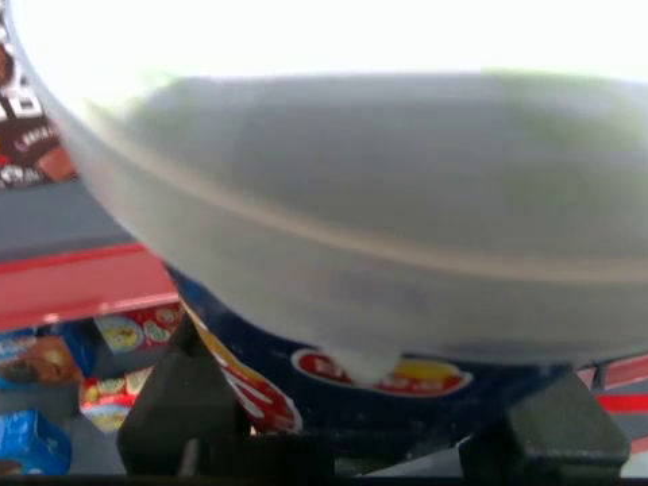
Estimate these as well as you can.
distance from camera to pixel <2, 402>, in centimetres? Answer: 57.3 cm.
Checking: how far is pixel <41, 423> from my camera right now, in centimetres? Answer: 49.4 cm.
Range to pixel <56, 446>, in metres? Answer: 0.513 m.
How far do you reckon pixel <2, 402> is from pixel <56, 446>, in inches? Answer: 5.0 in.
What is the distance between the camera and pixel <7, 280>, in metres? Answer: 0.243 m.
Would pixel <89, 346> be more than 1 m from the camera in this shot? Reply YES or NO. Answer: NO.
